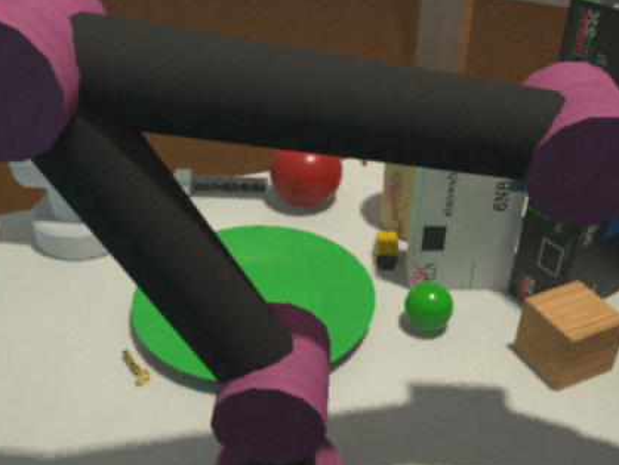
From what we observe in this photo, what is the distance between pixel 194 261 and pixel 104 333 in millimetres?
313

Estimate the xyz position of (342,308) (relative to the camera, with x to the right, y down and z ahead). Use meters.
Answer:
(0.030, 0.069, 0.644)

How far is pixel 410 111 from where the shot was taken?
13.81 inches

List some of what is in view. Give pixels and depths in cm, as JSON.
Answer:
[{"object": "bolt", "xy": [219, 182], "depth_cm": 81.0}, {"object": "ball", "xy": [428, 305], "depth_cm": 60.9}, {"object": "cube", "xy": [569, 335], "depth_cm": 55.0}, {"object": "plug", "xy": [387, 251], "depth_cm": 71.1}]

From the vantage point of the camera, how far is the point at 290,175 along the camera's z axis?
0.758 m

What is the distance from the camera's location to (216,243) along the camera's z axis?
0.370 metres

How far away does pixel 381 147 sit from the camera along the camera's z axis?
1.171 ft

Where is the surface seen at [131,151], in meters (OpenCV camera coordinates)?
(-0.084, -0.038, 0.330)

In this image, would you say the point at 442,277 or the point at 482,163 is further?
the point at 442,277

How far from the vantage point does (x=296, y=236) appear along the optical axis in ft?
2.395

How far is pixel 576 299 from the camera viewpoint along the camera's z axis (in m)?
0.585

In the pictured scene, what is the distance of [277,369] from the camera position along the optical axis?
39.1 centimetres

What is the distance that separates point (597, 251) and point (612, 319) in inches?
2.85

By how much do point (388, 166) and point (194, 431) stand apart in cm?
33.2

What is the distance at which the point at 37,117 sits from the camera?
293mm

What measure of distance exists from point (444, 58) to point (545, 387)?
208.7 centimetres

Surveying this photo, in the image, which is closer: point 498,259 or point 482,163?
point 482,163
